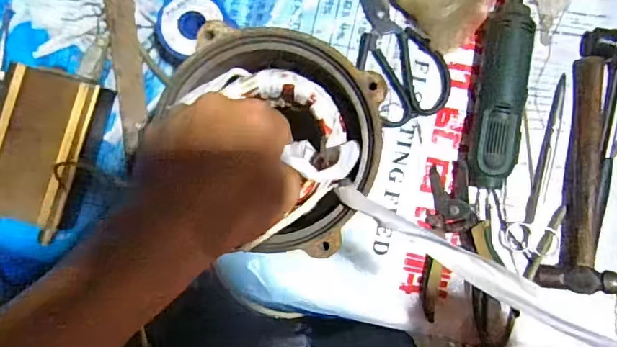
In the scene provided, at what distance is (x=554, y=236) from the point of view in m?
0.490

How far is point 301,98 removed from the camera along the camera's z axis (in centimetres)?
35.4

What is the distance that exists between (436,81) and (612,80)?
0.605 ft

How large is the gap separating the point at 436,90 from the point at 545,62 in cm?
12.2

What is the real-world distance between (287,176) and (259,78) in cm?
8.8

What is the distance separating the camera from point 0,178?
0.516 m

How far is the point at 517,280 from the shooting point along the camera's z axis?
24.8cm

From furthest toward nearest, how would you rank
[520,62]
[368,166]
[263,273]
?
[263,273] → [520,62] → [368,166]

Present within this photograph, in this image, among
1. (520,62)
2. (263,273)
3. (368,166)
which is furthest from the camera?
(263,273)

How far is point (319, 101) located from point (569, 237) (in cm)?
31.0

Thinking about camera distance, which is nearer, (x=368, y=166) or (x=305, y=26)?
(x=368, y=166)

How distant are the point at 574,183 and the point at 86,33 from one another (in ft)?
1.701

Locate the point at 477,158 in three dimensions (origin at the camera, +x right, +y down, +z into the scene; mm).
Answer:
(169, -15, 480)

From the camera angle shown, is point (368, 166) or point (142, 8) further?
point (142, 8)

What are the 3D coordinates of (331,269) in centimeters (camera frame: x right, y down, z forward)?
(2.6, 10.0, 52.7)

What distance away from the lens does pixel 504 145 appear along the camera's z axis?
0.473 m

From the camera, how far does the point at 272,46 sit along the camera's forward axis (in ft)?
1.106

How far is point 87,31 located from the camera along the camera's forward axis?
540 millimetres

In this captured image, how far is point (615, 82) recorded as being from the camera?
1.594 feet

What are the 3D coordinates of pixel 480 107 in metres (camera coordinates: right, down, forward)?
(0.173, -0.066, 0.484)

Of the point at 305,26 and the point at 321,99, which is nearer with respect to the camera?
the point at 321,99

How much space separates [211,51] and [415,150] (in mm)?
257

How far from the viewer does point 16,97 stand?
20.10 inches
